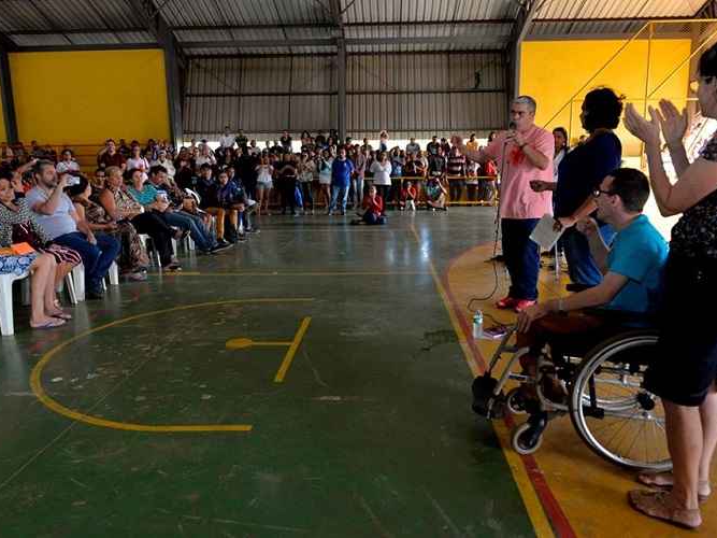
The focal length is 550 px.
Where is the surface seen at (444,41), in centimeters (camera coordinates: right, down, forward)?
(269, -709, 1697)

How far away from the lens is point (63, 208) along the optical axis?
5.40 metres

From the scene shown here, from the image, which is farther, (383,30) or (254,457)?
(383,30)

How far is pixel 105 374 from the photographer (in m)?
3.57

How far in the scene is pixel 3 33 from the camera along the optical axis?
18416 mm

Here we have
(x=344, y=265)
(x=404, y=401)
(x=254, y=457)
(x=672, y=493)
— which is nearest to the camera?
(x=672, y=493)

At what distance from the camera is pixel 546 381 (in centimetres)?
257

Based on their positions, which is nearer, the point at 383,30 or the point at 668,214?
the point at 668,214

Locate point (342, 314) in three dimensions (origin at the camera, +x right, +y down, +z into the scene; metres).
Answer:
(-0.14, 0.40, 4.79)

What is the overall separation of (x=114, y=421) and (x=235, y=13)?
17.0m

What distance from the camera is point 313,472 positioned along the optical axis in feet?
7.82

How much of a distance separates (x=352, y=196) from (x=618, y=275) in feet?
48.1

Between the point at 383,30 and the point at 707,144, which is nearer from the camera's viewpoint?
the point at 707,144

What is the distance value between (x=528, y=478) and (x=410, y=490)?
511 mm

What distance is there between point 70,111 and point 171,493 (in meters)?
20.3

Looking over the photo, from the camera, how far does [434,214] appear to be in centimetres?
1367

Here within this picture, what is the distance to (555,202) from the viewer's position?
3.80 meters

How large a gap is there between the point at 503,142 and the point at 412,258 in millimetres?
3233

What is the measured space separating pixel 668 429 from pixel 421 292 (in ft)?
12.1

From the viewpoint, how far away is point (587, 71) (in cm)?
1791

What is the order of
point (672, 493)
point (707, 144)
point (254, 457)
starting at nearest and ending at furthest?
point (707, 144), point (672, 493), point (254, 457)

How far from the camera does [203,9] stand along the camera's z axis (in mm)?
17068

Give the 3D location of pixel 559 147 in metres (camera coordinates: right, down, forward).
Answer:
(2.57, -1.55, 6.93)
